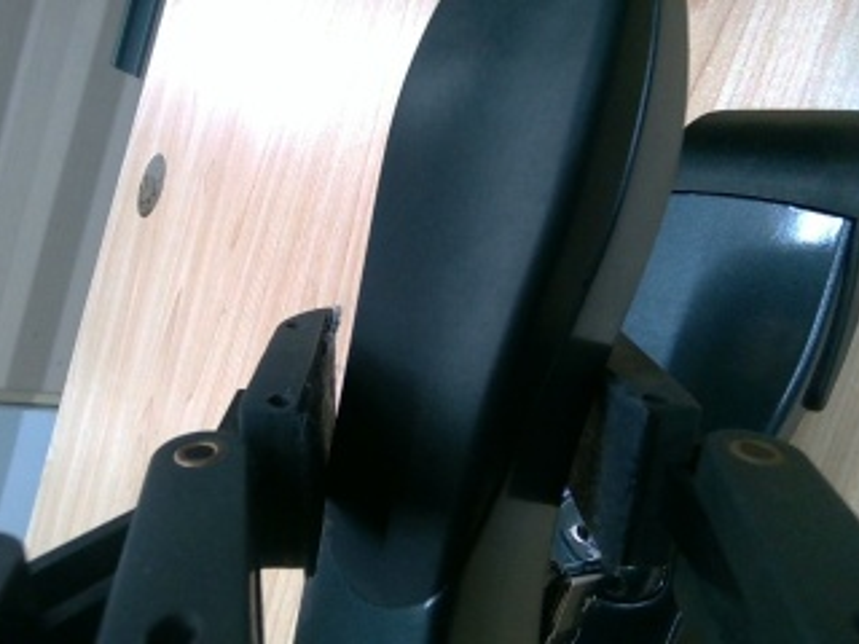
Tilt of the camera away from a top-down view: 43 degrees
